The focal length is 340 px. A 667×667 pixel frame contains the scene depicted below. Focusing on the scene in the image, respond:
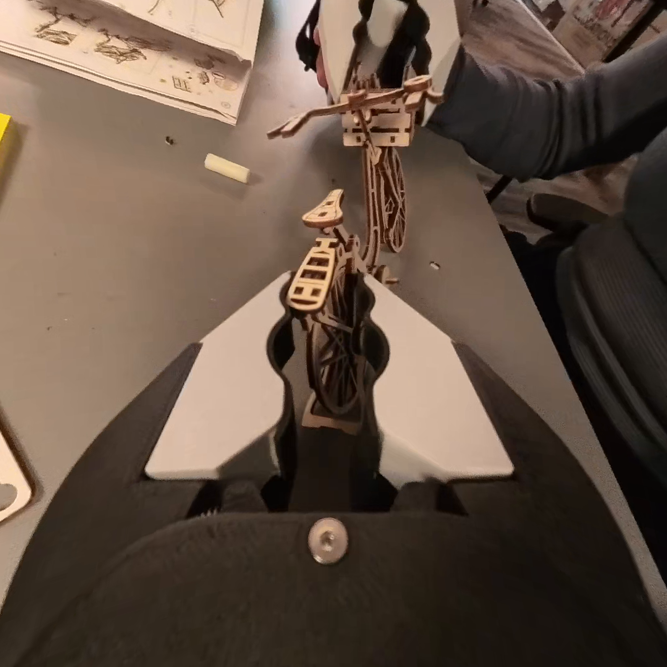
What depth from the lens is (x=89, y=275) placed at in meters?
0.159

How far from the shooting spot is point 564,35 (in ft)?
12.341

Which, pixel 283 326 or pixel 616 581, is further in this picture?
pixel 283 326

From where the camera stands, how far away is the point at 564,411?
217mm

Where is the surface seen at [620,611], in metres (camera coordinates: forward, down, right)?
(0.050, 0.038, 0.040)

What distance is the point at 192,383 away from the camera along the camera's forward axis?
0.082 meters

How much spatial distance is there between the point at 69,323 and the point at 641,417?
0.406m

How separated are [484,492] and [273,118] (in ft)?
0.966

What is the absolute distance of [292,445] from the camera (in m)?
0.144

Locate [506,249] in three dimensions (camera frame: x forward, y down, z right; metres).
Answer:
(0.280, -0.072, 0.145)

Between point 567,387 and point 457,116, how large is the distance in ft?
0.891

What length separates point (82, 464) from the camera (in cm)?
6.6

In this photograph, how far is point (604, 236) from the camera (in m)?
0.336

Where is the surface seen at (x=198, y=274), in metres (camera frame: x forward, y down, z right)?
(0.178, -0.032, -0.072)

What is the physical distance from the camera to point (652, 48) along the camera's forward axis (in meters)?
0.306

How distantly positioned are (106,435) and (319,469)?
0.328 feet

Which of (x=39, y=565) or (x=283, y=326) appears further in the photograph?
(x=283, y=326)

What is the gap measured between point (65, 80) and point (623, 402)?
0.489 metres

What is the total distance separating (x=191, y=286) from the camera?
17.3 cm

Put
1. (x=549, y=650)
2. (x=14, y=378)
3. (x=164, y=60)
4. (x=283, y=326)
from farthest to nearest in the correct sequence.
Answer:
(x=164, y=60) → (x=14, y=378) → (x=283, y=326) → (x=549, y=650)

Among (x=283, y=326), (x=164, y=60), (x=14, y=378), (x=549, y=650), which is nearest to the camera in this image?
(x=549, y=650)

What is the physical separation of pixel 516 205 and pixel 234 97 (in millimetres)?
1835
